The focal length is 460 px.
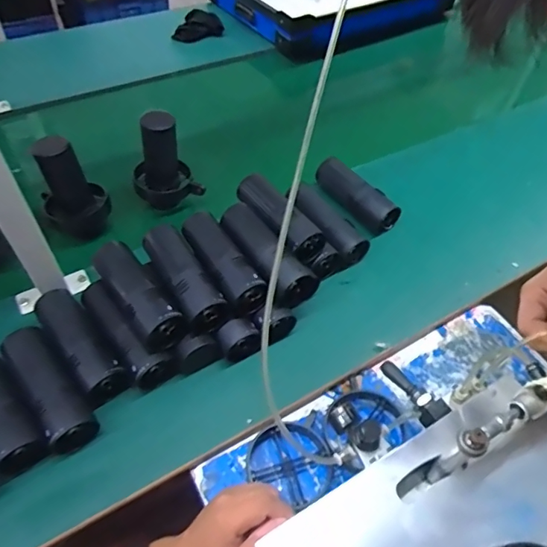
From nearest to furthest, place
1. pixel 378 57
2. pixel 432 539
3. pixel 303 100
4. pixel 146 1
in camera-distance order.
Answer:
pixel 432 539
pixel 303 100
pixel 378 57
pixel 146 1

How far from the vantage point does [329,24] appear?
3.846ft

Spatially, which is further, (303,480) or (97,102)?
(97,102)

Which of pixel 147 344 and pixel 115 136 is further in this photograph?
pixel 115 136

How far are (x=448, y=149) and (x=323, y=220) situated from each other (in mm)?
342

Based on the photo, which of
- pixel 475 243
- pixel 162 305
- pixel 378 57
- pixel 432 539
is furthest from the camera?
pixel 378 57

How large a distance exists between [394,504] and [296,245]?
1.152ft

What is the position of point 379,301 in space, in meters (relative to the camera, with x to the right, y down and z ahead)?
(0.160, 0.042, 0.700)

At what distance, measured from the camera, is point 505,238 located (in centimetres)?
78.9

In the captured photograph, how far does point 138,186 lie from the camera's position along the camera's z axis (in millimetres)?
767

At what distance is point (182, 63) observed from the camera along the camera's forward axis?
1259mm

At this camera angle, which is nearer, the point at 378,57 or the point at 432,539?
the point at 432,539

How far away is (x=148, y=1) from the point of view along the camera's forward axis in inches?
93.52

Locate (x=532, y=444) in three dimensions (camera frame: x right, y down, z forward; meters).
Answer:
(0.239, 0.158, 0.428)

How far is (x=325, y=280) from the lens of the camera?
718 mm

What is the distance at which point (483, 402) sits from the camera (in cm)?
45.8

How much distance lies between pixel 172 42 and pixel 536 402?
4.068 feet

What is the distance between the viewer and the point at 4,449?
504mm

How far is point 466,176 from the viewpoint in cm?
85.2

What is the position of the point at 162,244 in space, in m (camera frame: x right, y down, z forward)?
(-0.147, -0.039, 0.617)

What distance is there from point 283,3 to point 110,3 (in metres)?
1.287

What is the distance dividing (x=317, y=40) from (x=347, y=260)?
0.730 metres

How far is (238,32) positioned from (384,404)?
41.54 inches
